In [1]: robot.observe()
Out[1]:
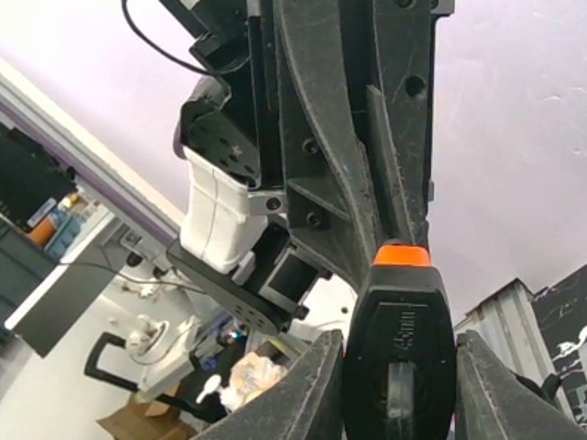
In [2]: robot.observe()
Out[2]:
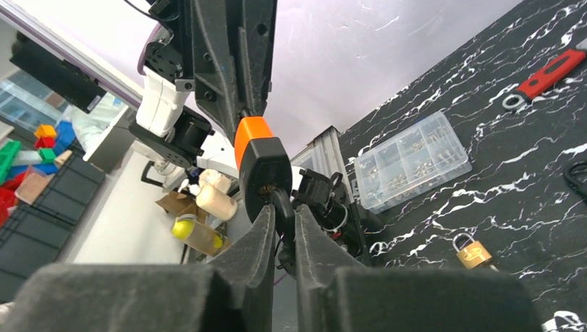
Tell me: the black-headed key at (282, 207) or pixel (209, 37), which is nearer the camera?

From the camera's viewpoint, the closer of the black-headed key at (282, 207) and pixel (209, 37) is the black-headed key at (282, 207).

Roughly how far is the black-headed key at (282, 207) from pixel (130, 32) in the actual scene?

Pixel (130, 32) lies at a distance from the black-headed key at (282, 207) of about 72.7 centimeters.

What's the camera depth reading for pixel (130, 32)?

Along the camera's viewing axis, pixel (130, 32) is 68.9 centimeters out.

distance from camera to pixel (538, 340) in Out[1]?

In camera coordinates, pixel (538, 340) in Out[1] has a depth of 78.8 centimeters.

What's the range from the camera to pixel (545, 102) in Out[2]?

Pixel (545, 102) in Out[2] has a depth from the camera of 50.9 centimeters.

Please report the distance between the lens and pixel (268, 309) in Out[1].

The range from the camera to pixel (268, 309) in Out[1] is 58.6 centimeters.

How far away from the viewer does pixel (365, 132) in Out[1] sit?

In camera coordinates, pixel (365, 132) in Out[1] has a depth of 22.9 centimeters.

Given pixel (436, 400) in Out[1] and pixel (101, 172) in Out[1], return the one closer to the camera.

Of pixel (436, 400) in Out[1] and pixel (101, 172) in Out[1], the one in front from the camera's view is pixel (436, 400) in Out[1].

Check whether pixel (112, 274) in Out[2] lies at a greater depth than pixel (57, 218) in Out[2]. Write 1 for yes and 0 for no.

0

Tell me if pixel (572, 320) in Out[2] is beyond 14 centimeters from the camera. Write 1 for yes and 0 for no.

1

